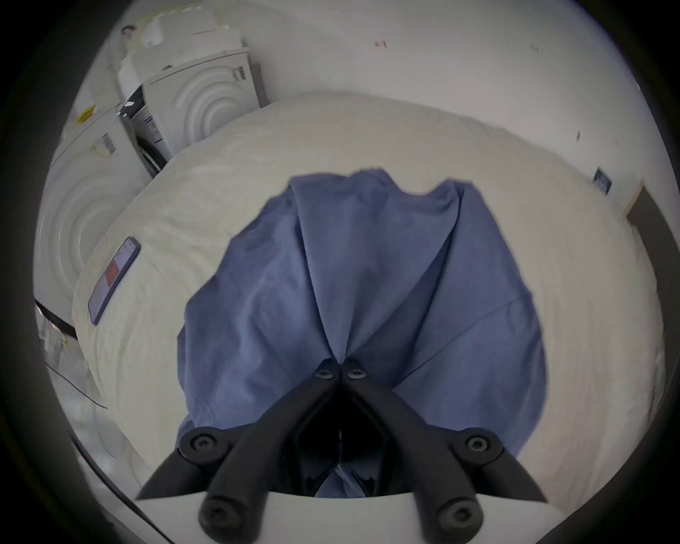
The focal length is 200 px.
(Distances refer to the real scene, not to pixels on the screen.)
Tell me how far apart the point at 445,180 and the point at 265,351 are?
0.298m

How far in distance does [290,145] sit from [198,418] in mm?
414

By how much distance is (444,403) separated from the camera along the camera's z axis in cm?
12.0

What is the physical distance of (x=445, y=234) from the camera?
0.196 m

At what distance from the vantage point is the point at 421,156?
10.79 inches

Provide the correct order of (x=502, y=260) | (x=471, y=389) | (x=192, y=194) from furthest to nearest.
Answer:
1. (x=192, y=194)
2. (x=502, y=260)
3. (x=471, y=389)

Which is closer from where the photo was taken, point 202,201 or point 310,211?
point 310,211

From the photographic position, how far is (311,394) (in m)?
0.080

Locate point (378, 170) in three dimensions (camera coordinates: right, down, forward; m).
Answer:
(0.051, -0.136, 0.242)

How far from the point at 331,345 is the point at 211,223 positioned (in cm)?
21.3

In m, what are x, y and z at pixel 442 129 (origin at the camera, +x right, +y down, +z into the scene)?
(0.252, -0.353, 0.370)

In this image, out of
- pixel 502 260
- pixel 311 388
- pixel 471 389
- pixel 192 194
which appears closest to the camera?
pixel 311 388

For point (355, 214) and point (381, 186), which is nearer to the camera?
point (355, 214)

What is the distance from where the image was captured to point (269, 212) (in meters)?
0.233

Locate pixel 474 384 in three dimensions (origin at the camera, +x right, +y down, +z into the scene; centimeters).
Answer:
(11.0, 9.2, 12.5)

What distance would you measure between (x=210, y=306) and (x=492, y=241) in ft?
1.054

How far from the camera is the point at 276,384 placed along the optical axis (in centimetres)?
13.6

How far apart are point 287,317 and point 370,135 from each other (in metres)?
0.348

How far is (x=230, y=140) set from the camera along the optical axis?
0.375 m

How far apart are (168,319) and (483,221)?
38.6 centimetres

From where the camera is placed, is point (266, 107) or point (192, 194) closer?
point (192, 194)

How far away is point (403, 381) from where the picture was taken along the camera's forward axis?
132 mm

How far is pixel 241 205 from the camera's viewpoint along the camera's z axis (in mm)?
232
